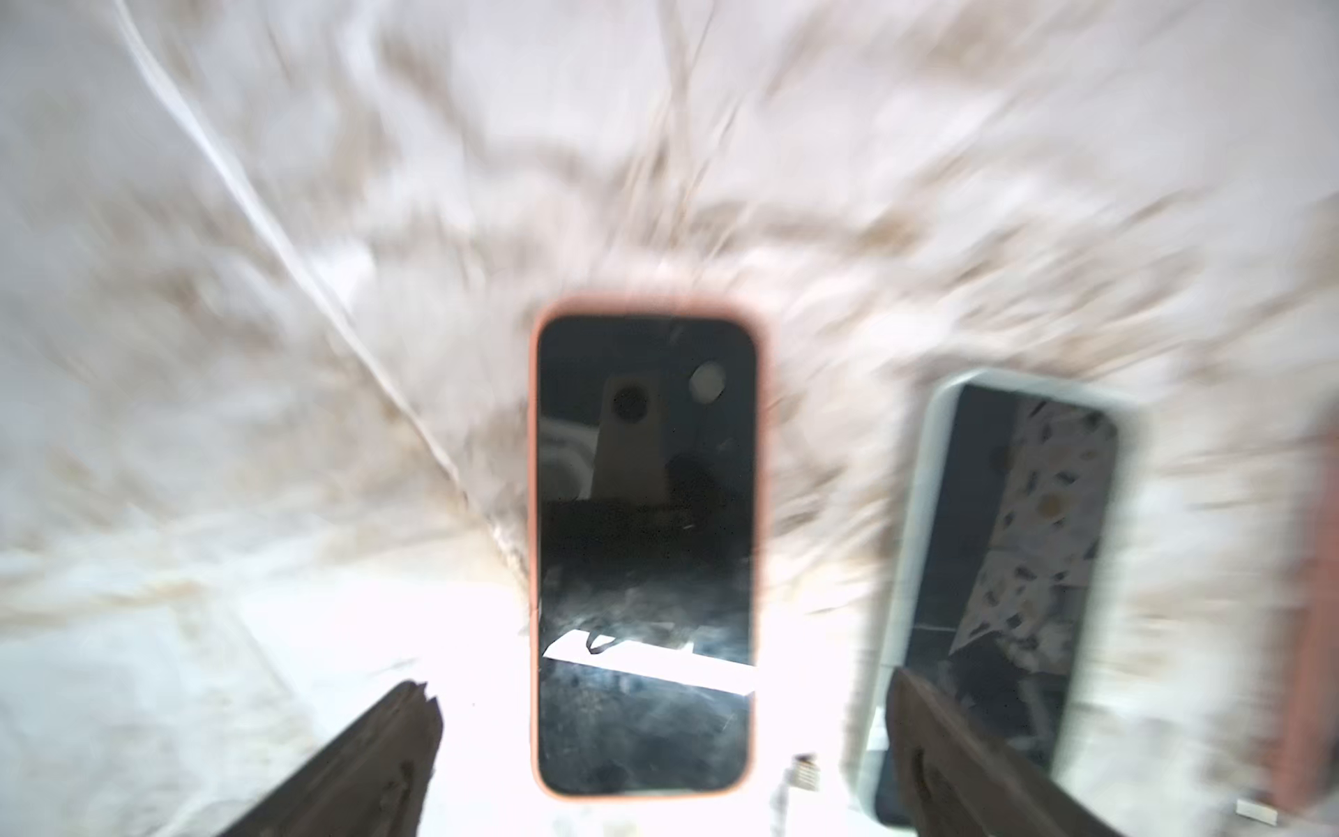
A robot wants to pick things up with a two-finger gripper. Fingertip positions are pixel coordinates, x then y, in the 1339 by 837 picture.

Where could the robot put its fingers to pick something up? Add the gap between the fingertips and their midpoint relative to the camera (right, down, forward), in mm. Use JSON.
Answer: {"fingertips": [[505, 560], [780, 554]], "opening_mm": 90, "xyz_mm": [-5, 37, 154]}

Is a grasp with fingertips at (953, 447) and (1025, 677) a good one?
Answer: No

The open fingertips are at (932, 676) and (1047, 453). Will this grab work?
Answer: No

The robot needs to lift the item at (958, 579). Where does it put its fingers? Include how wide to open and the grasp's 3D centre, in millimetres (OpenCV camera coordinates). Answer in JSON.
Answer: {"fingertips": [[877, 558], [1098, 584]], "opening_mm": 84, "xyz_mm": [116, 45, 164]}

